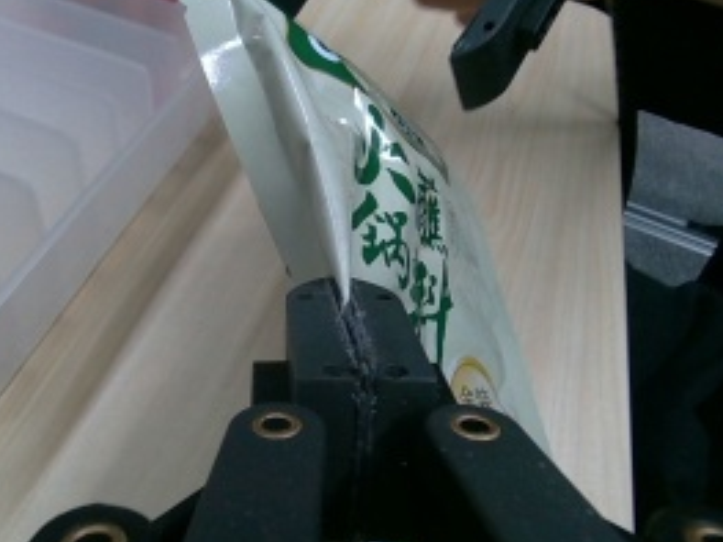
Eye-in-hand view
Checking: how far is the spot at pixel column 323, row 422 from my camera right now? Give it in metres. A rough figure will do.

0.07 metres.

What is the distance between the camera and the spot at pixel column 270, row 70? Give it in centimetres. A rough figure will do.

11 centimetres.

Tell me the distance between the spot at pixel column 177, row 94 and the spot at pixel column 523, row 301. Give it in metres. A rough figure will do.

0.18 metres.

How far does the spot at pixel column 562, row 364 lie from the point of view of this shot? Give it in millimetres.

259 millimetres.

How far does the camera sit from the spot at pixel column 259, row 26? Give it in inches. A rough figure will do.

4 inches.

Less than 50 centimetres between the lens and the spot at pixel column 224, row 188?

Yep.

